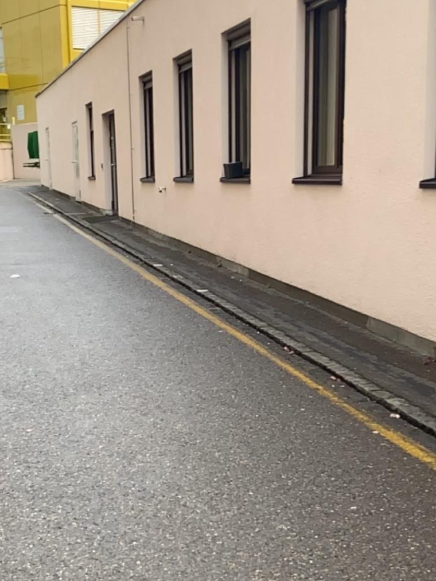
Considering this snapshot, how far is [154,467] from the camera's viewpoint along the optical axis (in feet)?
14.4

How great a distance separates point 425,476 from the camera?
14.5 ft

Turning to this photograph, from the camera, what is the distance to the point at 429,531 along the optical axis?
148 inches

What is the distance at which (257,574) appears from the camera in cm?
331

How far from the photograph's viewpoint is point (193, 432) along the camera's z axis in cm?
492

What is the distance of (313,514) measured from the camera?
12.8ft
